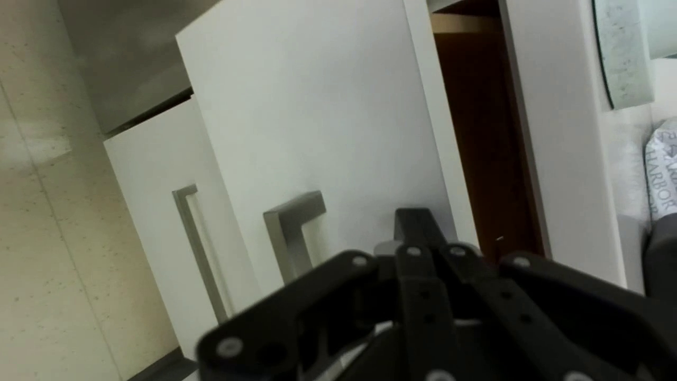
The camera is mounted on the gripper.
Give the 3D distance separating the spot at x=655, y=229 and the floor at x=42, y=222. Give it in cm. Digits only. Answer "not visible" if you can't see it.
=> 97.0
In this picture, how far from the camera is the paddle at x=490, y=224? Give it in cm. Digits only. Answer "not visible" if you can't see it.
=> not visible
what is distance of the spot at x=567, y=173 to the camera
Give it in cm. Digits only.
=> 24.9
